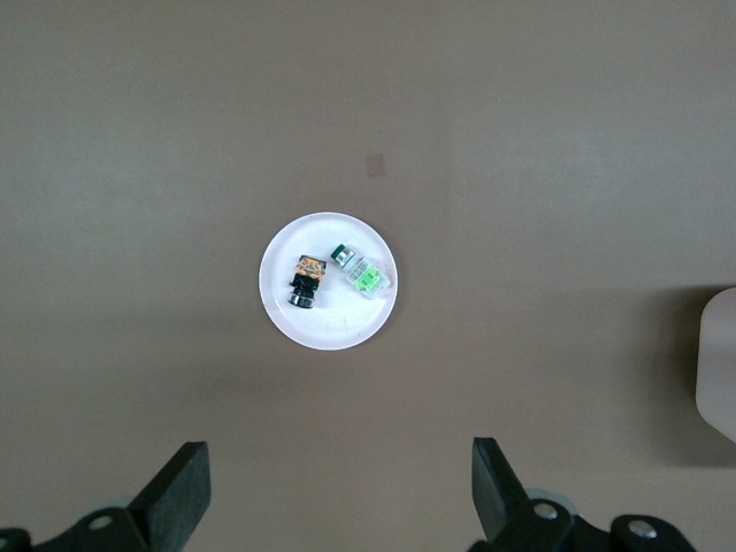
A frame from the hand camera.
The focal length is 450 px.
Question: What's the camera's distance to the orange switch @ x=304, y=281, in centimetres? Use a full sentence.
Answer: The orange switch @ x=304, y=281 sits 58.3 centimetres from the camera.

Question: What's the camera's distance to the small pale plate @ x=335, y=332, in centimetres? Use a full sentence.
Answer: The small pale plate @ x=335, y=332 sits 61.8 centimetres from the camera.

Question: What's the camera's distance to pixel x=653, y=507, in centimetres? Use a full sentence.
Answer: Pixel x=653, y=507 sits 62.9 centimetres from the camera.

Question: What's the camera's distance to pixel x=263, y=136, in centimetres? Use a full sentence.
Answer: Pixel x=263, y=136 sits 59.5 centimetres from the camera.

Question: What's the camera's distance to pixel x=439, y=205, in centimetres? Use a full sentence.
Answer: Pixel x=439, y=205 sits 59.6 centimetres from the camera.

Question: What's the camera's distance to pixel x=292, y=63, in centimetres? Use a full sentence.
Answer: Pixel x=292, y=63 sits 58.4 centimetres from the camera.

